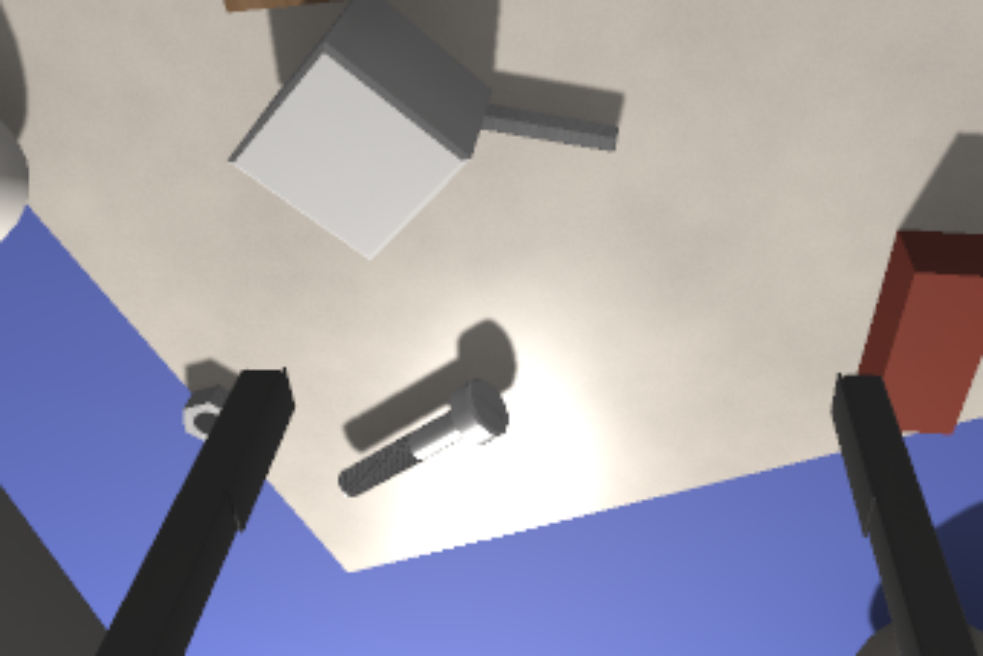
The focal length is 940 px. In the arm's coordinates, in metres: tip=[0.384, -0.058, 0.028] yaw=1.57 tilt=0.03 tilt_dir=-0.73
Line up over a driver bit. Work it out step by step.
Driver bit: pixel (550, 128)
Spot straight below the gripper: (584, 177)
Gap right in the picture ~ -0.008 m
Gap up in the picture ~ 0.017 m
Picture right, in the arm's axes = (cos(yaw), sin(yaw)) = (cos(1.57), sin(1.57)) = (0.001, 1.000)
Picture up, in the arm's axes = (-sin(yaw), cos(yaw)) = (-1.000, 0.001)
Move = gap right * picture right + gap up * picture up = -0.008 * (0.001, 1.000) + 0.017 * (-1.000, 0.001) = (-0.017, -0.008) m
New position = tip + move = (0.384, -0.058) + (-0.017, -0.008) = (0.367, -0.066) m
Length of the move = sqrt((-0.017)**2 + (-0.008)**2) = 0.019 m
Lined up already (within 0.02 m)? 0.019 < 0.02, so yes
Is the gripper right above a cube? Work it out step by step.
Cube: pixel (365, 125)
Spot straight below the gripper: (584, 177)
Gap right in the picture ~ -0.044 m
Gap up in the picture ~ 0.033 m
Picture right, in the arm's axes = (cos(yaw), sin(yaw)) = (cos(1.57), sin(1.57)) = (0.001, 1.000)
Picture up, in the arm's axes = (-sin(yaw), cos(yaw)) = (-1.000, 0.001)
Move = gap right * picture right + gap up * picture up = -0.044 * (0.001, 1.000) + 0.033 * (-1.000, 0.001) = (-0.033, -0.044) m
New position = tip + move = (0.384, -0.058) + (-0.033, -0.044) = (0.351, -0.102) m
Length of the move = sqrt((-0.033)**2 + (-0.044)**2) = 0.055 m
Lined up (within 0.02 m)? 0.055 >= 0.02, so no
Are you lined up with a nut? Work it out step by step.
Nut: pixel (203, 408)
Spot straight below the gripper: (584, 177)
Gap right in the picture ~ -0.117 m
Gap up in the picture ~ -0.078 m
Picture right, in the arm's axes = (cos(yaw), sin(yaw)) = (cos(1.57), sin(1.57)) = (0.001, 1.000)
Picture up, in the arm's axes = (-sin(yaw), cos(yaw)) = (-1.000, 0.001)
Move = gap right * picture right + gap up * picture up = -0.117 * (0.001, 1.000) + (-0.078) * (-1.000, 0.001) = (0.078, -0.117) m
New position = tip + move = (0.384, -0.058) + (0.078, -0.117) = (0.462, -0.175) m
Length of the move = sqrt(0.078**2 + (-0.117)**2) = 0.141 m
Lined up (within 0.02 m)? 0.141 >= 0.02, so no
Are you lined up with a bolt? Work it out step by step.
Bolt: pixel (466, 417)
Spot straight below the gripper: (584, 177)
Gap right in the picture ~ -0.035 m
Gap up in the picture ~ -0.071 m
Picture right, in the arm's axes = (cos(yaw), sin(yaw)) = (cos(1.57), sin(1.57)) = (0.001, 1.000)
Picture up, in the arm's axes = (-sin(yaw), cos(yaw)) = (-1.000, 0.001)
Move = gap right * picture right + gap up * picture up = -0.035 * (0.001, 1.000) + (-0.071) * (-1.000, 0.001) = (0.071, -0.035) m
New position = tip + move = (0.384, -0.058) + (0.071, -0.035) = (0.455, -0.093) m
Length of the move = sqrt(0.071**2 + (-0.035)**2) = 0.079 m
Lined up (within 0.02 m)? 0.079 >= 0.02, so no
